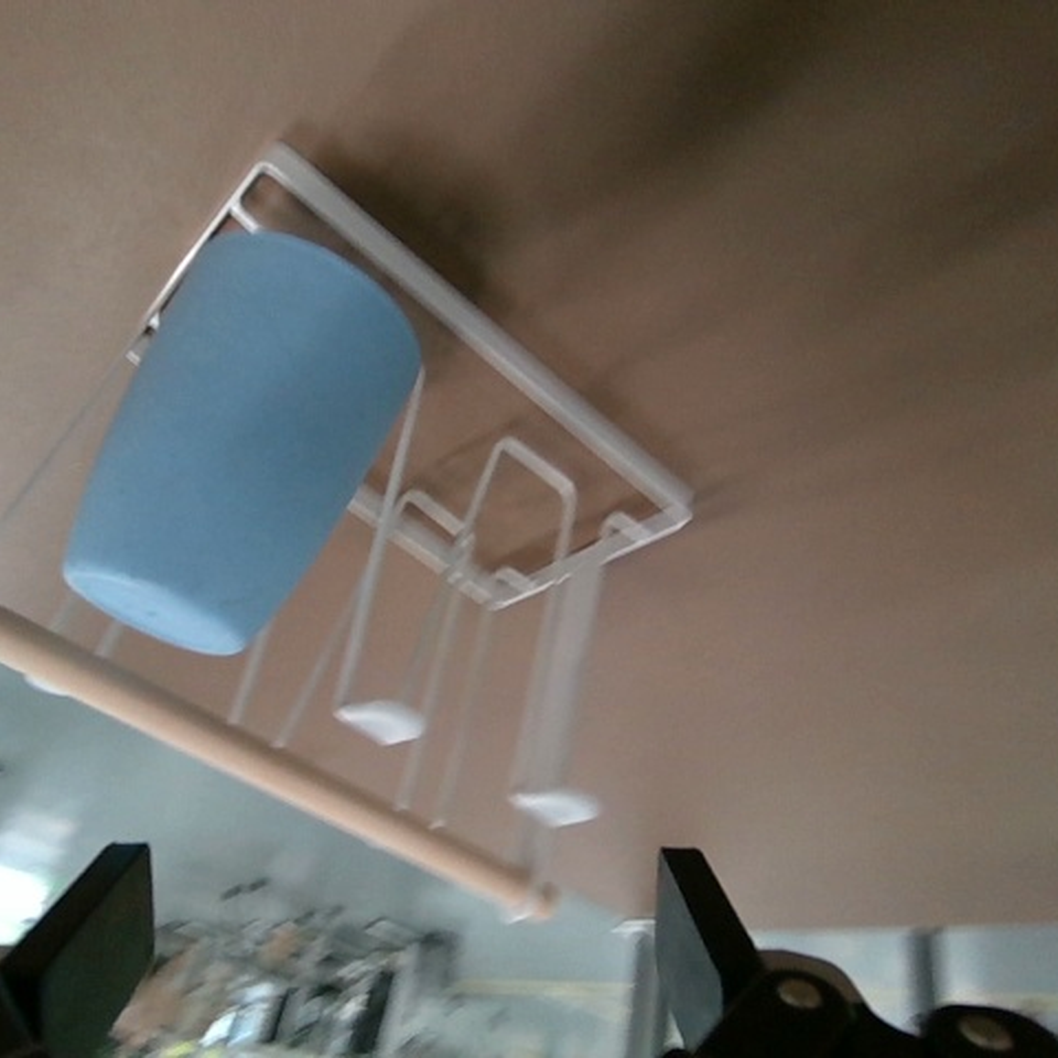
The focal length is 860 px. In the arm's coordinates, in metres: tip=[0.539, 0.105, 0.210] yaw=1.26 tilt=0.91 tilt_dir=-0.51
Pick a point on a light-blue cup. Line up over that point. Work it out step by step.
Light-blue cup: pixel (236, 450)
Going straight down, the gripper lands at: (577, 209)
Offset right in the picture: about -0.069 m
Offset up in the picture: about 0.003 m
Picture right, in the arm's axes = (cos(yaw), sin(yaw)) = (cos(1.26), sin(1.26)) = (0.306, 0.952)
Picture up, in the arm's axes = (-sin(yaw), cos(yaw)) = (-0.952, 0.306)
Move = offset right * picture right + offset up * picture up = -0.069 * (0.306, 0.952) + 0.003 * (-0.952, 0.306) = (-0.024, -0.065) m
New position = tip + move = (0.539, 0.105) + (-0.024, -0.065) = (0.515, 0.040) m
Distance to move = sqrt((-0.024)^2 + (-0.065)^2) = 0.069 m
Lined up to begin with (within 0.02 m)? 0.069 >= 0.02, so no
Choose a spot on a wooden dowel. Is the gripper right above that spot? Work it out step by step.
Wooden dowel: pixel (258, 761)
Going straight down, the gripper lands at: (577, 209)
Offset right in the picture: about -0.066 m
Offset up in the picture: about -0.094 m
Picture right, in the arm's axes = (cos(yaw), sin(yaw)) = (cos(1.26), sin(1.26)) = (0.306, 0.952)
Picture up, in the arm's axes = (-sin(yaw), cos(yaw)) = (-0.952, 0.306)
Move = offset right * picture right + offset up * picture up = -0.066 * (0.306, 0.952) + (-0.094) * (-0.952, 0.306) = (0.069, -0.092) m
New position = tip + move = (0.539, 0.105) + (0.069, -0.092) = (0.608, 0.013) m
Distance to move = sqrt(0.069^2 + (-0.092)^2) = 0.115 m
Lined up (within 0.02 m)? 0.115 >= 0.02, so no
